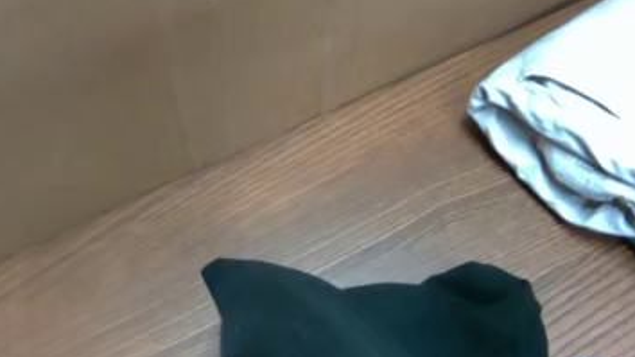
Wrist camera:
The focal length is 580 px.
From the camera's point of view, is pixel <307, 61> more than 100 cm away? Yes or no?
no

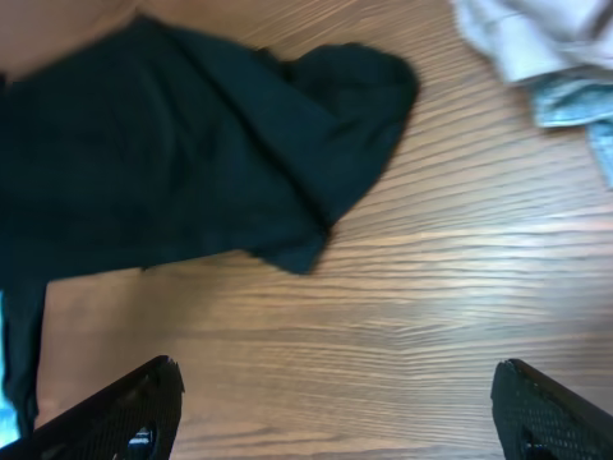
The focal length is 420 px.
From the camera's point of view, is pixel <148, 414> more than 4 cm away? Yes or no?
yes

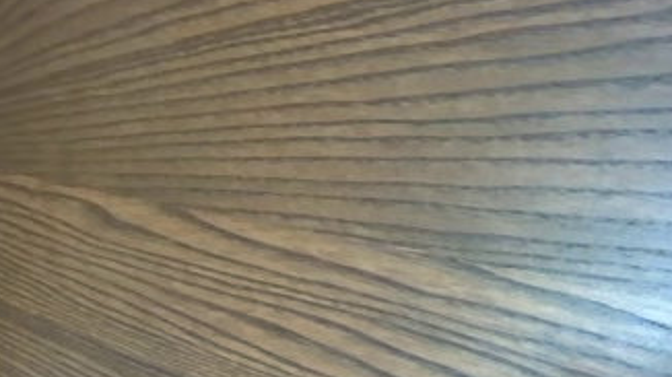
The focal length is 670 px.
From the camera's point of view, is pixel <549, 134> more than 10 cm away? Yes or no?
yes

